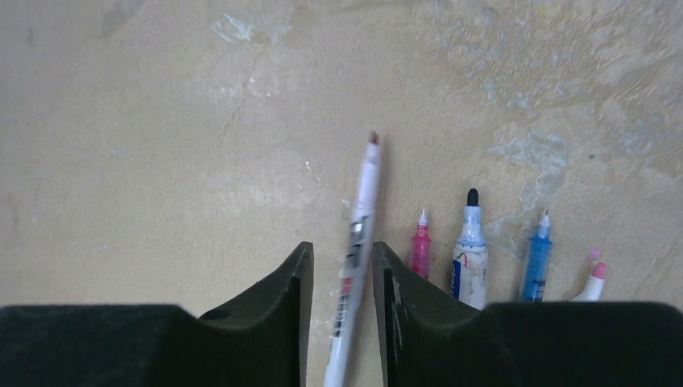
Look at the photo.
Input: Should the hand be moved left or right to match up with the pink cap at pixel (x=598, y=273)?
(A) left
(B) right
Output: (B)
